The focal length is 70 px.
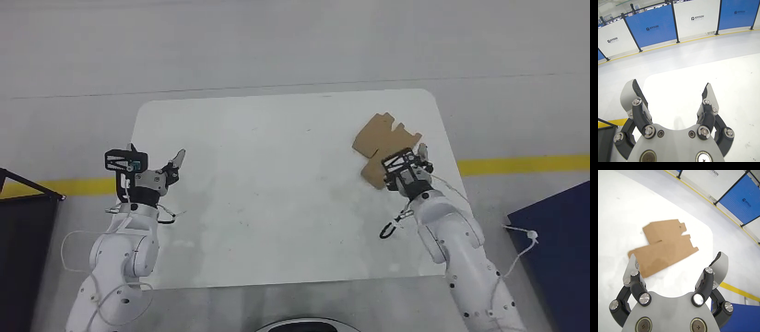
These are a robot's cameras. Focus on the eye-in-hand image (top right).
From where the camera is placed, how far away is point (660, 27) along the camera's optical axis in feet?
7.44

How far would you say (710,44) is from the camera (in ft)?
7.10

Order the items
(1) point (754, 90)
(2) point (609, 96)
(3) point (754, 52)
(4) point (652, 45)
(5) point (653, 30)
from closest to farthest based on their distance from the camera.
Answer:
(1) point (754, 90)
(2) point (609, 96)
(3) point (754, 52)
(5) point (653, 30)
(4) point (652, 45)

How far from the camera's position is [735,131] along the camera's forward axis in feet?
0.69

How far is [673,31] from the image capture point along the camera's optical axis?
237.9 centimetres

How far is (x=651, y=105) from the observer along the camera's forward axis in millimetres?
315

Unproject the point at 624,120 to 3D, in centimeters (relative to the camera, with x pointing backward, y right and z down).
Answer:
(-103.2, -83.2, 60.1)

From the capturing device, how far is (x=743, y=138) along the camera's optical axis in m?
0.20

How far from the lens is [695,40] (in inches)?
99.12

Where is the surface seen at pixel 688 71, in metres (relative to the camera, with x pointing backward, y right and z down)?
(-0.430, 0.055, -0.053)

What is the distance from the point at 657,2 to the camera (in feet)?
6.85

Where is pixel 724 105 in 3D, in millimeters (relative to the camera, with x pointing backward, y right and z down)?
(-271, 167, 91)

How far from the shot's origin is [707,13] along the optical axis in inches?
83.83

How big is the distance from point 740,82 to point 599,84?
107.39 inches

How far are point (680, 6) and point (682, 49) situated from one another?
1.12 meters

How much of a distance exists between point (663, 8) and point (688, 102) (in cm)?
271.0

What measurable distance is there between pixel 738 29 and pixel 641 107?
12.524ft

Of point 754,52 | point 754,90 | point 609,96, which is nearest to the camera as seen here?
point 754,90

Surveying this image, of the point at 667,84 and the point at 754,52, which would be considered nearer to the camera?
the point at 667,84

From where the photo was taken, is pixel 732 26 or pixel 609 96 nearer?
pixel 609 96

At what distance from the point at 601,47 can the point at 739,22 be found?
190.41 inches

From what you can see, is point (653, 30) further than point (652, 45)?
No

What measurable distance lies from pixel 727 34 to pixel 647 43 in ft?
9.04
